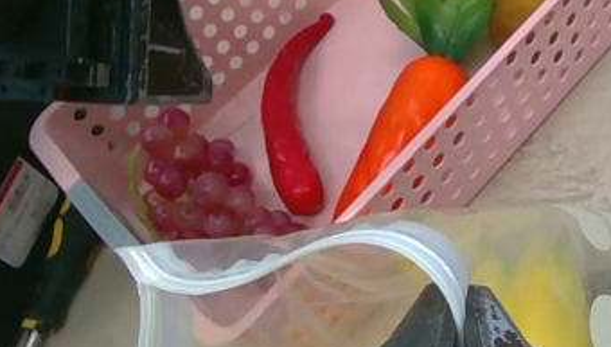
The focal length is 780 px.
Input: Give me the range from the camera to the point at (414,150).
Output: Approx. 347mm
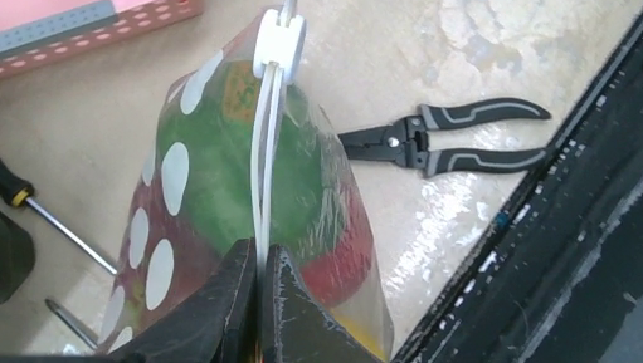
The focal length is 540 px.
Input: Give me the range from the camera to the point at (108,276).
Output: Approx. 372mm
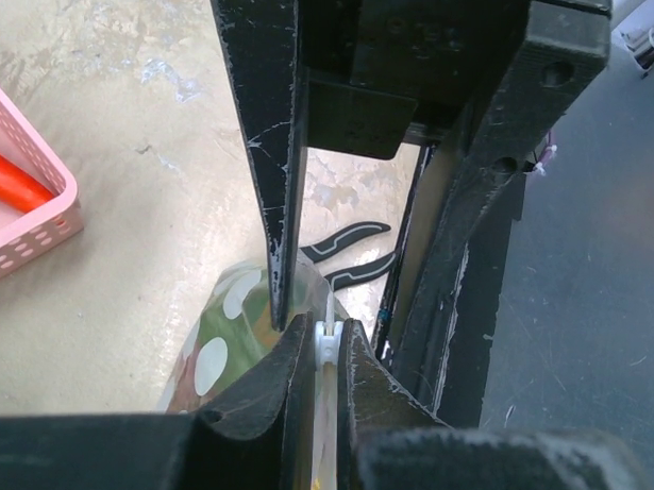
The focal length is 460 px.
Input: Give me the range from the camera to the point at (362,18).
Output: Approx. 121mm
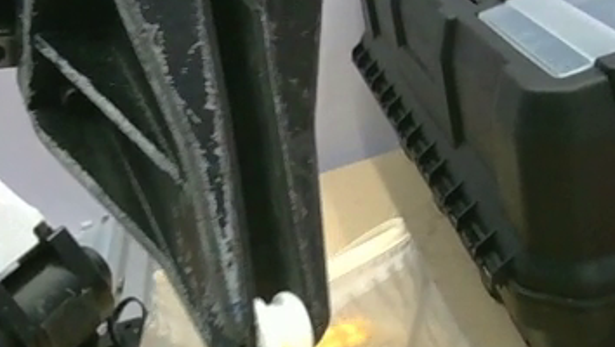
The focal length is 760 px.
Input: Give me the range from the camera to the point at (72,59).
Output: Approx. 157mm
